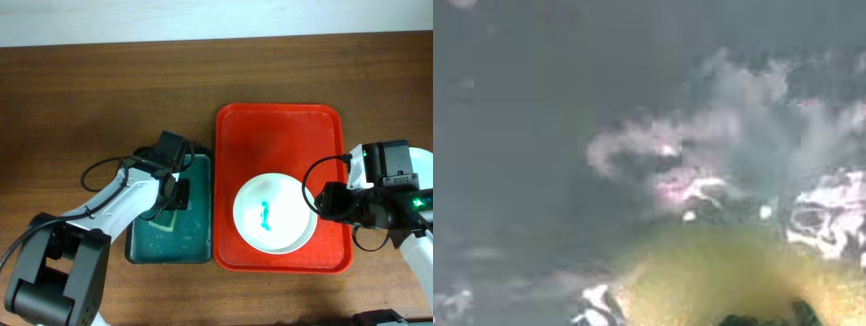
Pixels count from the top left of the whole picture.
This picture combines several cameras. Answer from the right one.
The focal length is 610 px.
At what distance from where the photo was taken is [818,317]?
0.090 meters

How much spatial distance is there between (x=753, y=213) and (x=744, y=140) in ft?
0.036

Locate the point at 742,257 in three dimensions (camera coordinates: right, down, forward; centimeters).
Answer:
(1.4, 1.4, 8.9)

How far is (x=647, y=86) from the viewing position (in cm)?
8.6

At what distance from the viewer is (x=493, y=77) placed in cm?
9.1

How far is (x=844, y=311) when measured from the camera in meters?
0.089

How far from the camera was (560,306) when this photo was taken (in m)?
0.098

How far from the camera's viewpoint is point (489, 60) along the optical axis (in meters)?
0.090

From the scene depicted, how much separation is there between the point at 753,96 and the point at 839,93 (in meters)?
0.012

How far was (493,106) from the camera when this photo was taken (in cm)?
9.2

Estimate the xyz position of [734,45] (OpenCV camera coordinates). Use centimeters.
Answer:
(1.2, -1.6, 8.2)

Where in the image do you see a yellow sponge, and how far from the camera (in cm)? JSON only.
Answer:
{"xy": [733, 281], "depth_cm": 9.1}

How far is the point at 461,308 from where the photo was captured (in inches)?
4.00

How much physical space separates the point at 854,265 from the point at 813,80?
28 mm
